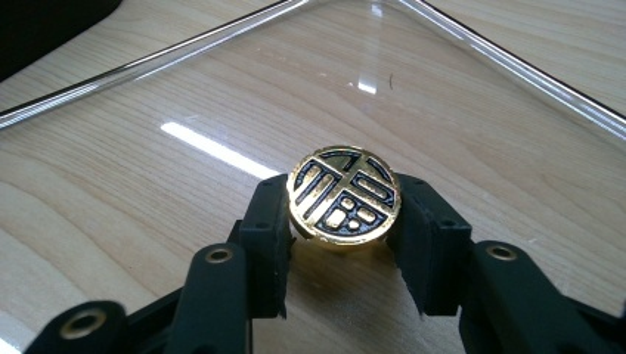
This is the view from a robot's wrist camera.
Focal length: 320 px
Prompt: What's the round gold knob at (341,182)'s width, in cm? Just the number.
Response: 2.9

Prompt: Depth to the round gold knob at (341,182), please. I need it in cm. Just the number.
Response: 8.8

